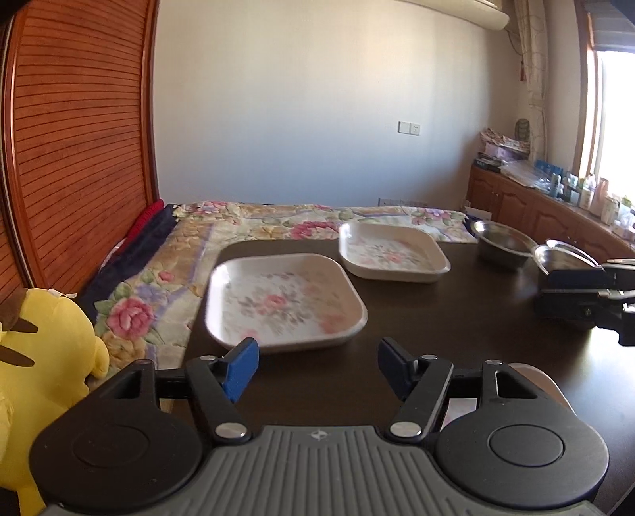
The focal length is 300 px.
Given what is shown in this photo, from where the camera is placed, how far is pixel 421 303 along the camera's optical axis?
321mm

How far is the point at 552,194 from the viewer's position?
1313mm

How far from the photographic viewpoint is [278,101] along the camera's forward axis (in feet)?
5.627

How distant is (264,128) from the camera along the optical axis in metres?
1.802

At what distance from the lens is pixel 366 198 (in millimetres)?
2126

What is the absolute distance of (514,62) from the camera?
1551 mm

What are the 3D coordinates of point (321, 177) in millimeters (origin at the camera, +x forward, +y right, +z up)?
(2017, 6, 690)

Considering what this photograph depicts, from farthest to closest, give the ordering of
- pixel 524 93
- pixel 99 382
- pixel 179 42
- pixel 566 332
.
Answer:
pixel 524 93
pixel 179 42
pixel 99 382
pixel 566 332

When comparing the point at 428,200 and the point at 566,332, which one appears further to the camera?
the point at 428,200

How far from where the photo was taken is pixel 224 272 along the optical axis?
32.9cm

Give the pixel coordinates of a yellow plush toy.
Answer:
(44,357)

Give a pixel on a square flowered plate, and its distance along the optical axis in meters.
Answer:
(284,300), 0.314 meters

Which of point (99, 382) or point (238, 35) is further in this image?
point (238, 35)

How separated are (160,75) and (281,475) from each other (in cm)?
230.8

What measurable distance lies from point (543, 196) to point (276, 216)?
4.942 ft

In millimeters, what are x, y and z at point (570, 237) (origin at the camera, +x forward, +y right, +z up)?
(1127, 1310, 200)

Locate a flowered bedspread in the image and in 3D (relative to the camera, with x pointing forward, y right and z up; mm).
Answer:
(167, 286), at (695, -397, -29)

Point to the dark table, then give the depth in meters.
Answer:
[457,318], 0.298 meters

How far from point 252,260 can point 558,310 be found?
0.391 metres

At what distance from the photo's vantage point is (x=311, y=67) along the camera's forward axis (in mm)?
1615

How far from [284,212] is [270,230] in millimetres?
216
